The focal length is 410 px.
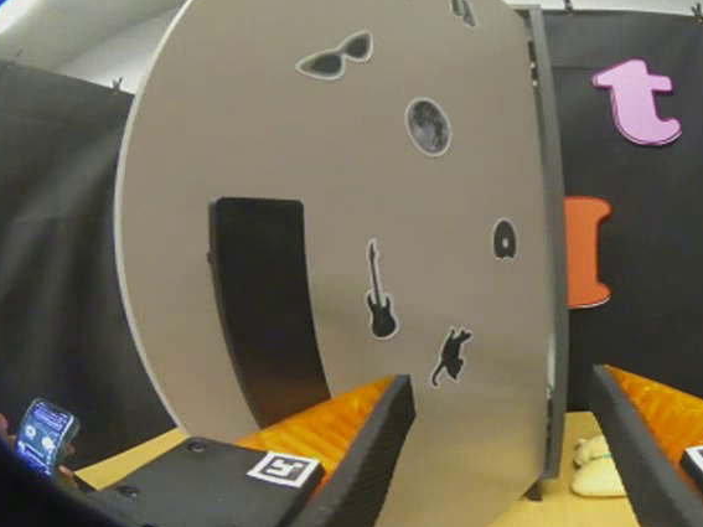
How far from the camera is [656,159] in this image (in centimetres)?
64.4

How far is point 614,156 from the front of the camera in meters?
0.685

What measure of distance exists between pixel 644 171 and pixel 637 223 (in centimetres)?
13.2

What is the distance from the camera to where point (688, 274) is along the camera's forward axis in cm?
64.0

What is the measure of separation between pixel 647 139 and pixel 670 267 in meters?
0.328

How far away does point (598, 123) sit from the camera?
0.690 meters

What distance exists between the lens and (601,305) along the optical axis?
2.420 feet

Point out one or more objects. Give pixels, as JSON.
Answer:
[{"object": "round moon-like disc", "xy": [429, 128]}, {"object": "cat", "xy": [451, 356]}, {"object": "dark vertical handle", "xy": [264, 306]}, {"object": "guitar", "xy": [376, 301]}, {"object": "phone", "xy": [46, 434]}, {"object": "grey door", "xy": [334, 186]}]

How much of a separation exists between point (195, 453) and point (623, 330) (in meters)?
0.888

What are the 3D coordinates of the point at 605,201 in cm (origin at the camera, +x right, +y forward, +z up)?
(51.4, 70.6, 14.7)

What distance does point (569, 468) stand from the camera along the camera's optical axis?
0.612 m

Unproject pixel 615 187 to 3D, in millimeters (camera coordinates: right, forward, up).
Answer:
(534, 693, 181)

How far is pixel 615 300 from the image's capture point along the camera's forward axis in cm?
72.2

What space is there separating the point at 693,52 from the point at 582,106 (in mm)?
348

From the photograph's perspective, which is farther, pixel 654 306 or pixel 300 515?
pixel 654 306

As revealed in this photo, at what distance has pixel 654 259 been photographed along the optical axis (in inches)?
26.53
